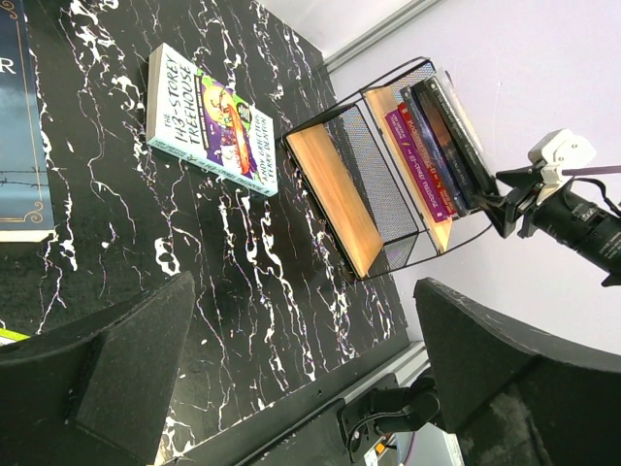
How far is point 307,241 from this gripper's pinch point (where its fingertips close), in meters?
0.459

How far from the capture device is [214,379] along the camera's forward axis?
15.18 inches

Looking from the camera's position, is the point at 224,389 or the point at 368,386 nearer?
the point at 224,389

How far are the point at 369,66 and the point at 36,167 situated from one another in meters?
0.834

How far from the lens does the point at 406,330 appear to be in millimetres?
842

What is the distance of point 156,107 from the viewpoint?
16.35 inches

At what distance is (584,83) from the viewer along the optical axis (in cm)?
70.6

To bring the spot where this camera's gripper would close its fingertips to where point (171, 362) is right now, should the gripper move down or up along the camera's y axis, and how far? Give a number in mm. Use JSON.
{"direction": "down", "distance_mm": 22}

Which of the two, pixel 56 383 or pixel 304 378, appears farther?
pixel 304 378

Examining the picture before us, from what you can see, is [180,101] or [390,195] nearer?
[180,101]

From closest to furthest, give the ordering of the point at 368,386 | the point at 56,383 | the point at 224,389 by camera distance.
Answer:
the point at 56,383 < the point at 224,389 < the point at 368,386

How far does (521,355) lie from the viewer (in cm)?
7.7

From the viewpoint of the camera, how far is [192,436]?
34.6cm

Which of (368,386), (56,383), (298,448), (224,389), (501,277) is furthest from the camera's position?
(501,277)

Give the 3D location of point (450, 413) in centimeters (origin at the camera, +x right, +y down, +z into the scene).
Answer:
(4.2, 5.4, 11.4)

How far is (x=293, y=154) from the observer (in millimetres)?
654

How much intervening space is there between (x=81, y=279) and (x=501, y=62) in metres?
0.851

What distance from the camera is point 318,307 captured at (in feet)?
1.893

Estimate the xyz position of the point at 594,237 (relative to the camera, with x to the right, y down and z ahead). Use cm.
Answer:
(32.0, 0.1, 42.4)

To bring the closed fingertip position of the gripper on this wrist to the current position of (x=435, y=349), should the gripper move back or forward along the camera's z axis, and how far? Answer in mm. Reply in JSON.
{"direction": "back", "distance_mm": 21}

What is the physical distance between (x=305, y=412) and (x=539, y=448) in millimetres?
466

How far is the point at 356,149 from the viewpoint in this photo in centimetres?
89.9

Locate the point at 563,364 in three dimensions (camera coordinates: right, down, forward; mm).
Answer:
(44, 23, 66)

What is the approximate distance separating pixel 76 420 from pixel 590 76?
0.911 m

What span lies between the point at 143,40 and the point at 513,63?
0.704 meters

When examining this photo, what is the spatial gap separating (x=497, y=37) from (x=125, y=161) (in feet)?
2.568

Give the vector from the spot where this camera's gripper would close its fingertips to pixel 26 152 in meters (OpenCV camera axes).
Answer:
(-0.216, -0.083, 0.136)
